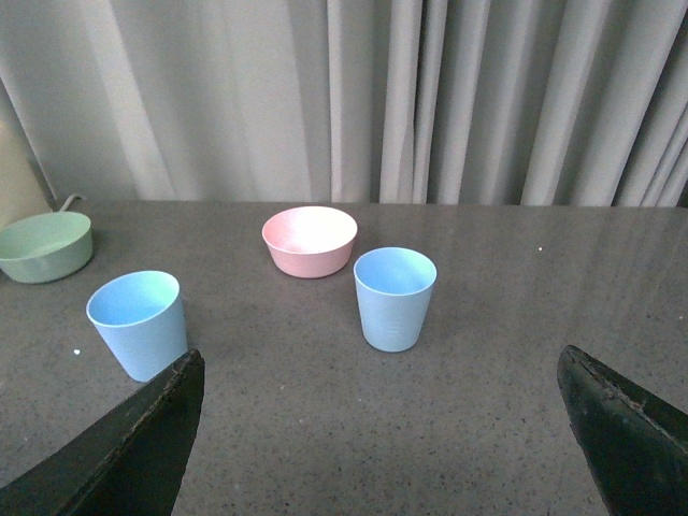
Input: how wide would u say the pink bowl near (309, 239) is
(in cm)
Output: I'd estimate 11 centimeters.
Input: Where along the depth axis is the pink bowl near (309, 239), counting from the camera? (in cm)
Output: Around 59 centimeters.
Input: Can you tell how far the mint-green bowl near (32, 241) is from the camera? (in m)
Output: The depth is 0.58 meters.
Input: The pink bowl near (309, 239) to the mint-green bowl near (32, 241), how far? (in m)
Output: Roughly 0.38 meters in a straight line.
